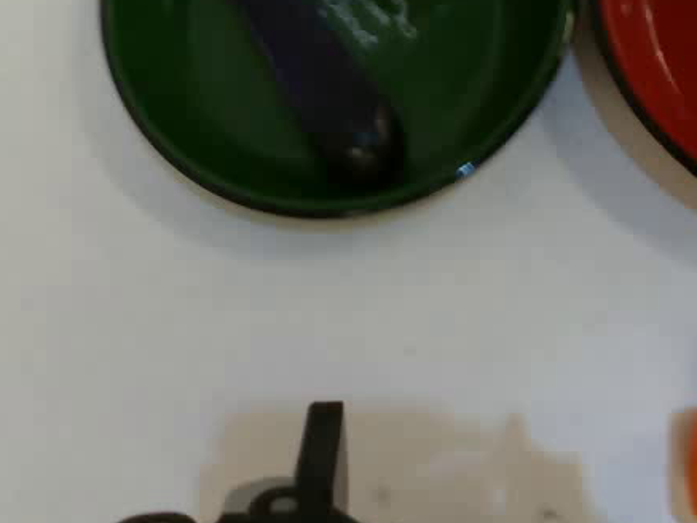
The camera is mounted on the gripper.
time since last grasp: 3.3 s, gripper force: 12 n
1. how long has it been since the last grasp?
it's been 3.3 s since the last grasp.
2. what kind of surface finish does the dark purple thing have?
smooth and a bit shiny
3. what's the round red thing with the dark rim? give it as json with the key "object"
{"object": "plate"}
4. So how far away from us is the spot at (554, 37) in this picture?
420 millimeters
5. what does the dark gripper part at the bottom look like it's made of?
black plastic or metal
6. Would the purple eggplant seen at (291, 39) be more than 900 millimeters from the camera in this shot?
no
